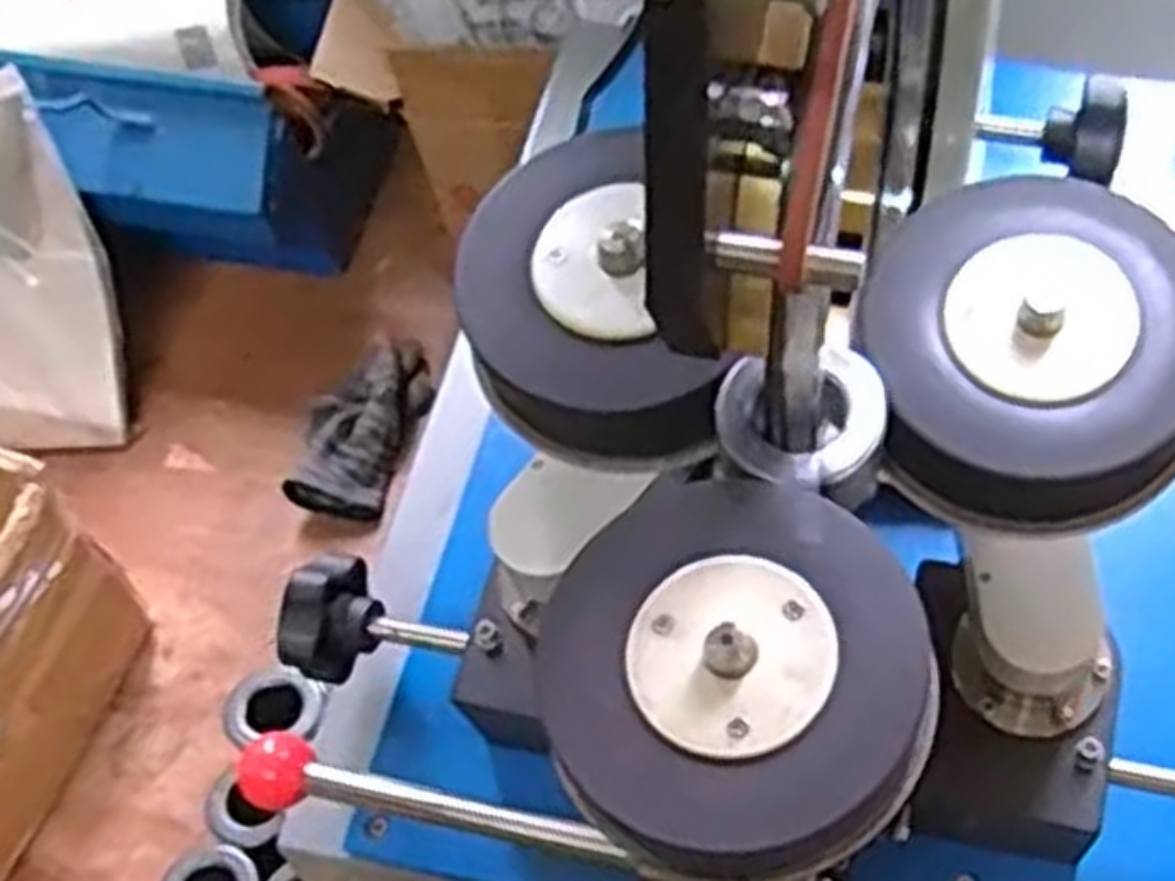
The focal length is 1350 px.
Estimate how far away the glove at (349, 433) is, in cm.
102.5
